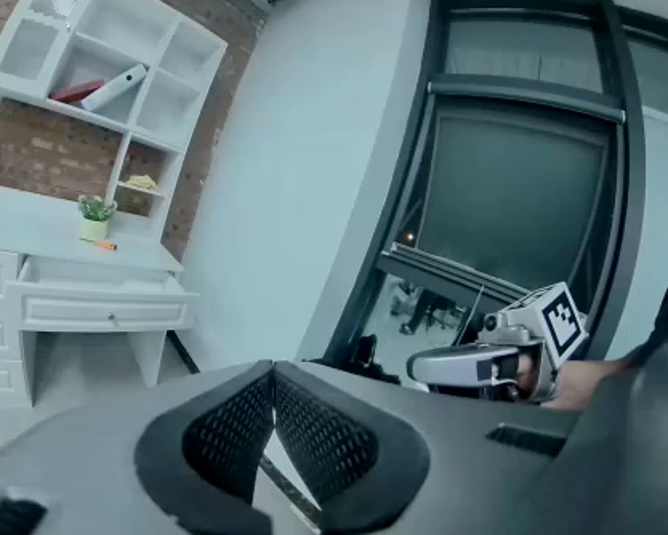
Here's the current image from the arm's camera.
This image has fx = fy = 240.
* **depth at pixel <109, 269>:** 0.7 m
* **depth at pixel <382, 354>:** 1.2 m
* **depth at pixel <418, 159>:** 1.0 m
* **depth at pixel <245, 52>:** 1.3 m
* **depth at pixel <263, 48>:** 1.2 m
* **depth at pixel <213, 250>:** 1.3 m
